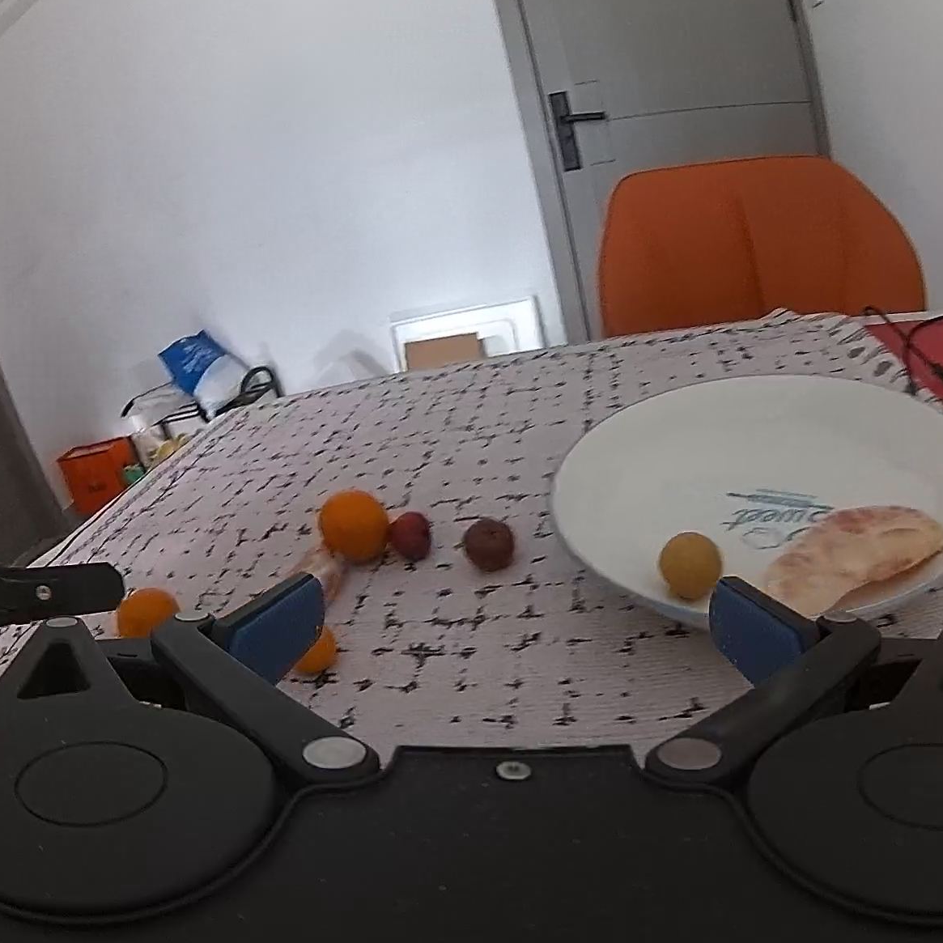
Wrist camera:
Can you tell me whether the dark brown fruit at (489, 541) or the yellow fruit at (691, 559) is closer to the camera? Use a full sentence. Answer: Weighing the dark brown fruit at (489, 541) against the yellow fruit at (691, 559) for camera distance, the nearer is the yellow fruit.
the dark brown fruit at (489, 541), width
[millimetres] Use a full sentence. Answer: To grasp the dark brown fruit at (489, 541), the gripper must open about 25 mm.
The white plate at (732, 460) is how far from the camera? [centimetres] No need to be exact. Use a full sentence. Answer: The distance between the lens and the white plate at (732, 460) is 32 cm.
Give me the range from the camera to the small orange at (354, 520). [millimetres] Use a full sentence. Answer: The z-distance from the camera to the small orange at (354, 520) is 307 mm.
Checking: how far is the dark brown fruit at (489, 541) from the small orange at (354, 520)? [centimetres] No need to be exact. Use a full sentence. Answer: Going straight from the dark brown fruit at (489, 541) to the small orange at (354, 520) covers 7 cm.
